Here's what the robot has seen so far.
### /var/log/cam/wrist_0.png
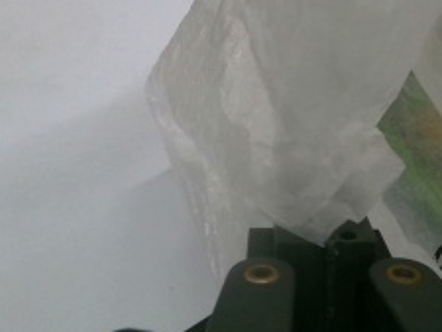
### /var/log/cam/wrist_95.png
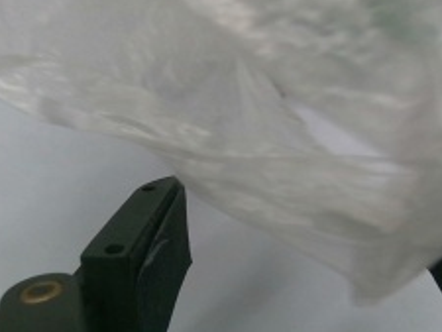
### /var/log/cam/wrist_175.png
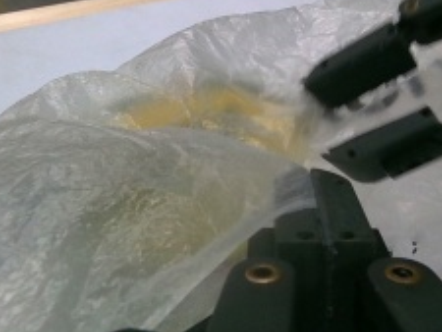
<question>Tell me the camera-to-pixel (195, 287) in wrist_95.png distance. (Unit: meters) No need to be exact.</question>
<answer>Roughly 0.14 m.</answer>
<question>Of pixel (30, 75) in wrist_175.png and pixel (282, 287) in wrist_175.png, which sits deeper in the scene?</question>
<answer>My answer is pixel (30, 75) in wrist_175.png.</answer>
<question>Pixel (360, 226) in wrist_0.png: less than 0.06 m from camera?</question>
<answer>Nope.</answer>
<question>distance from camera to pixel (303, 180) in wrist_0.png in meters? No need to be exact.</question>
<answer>It's about 0.09 m away.</answer>
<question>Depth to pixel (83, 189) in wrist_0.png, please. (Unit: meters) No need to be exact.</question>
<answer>0.20 m from the camera.</answer>
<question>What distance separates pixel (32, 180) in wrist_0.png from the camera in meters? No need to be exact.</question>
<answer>I'd estimate 0.20 m.</answer>
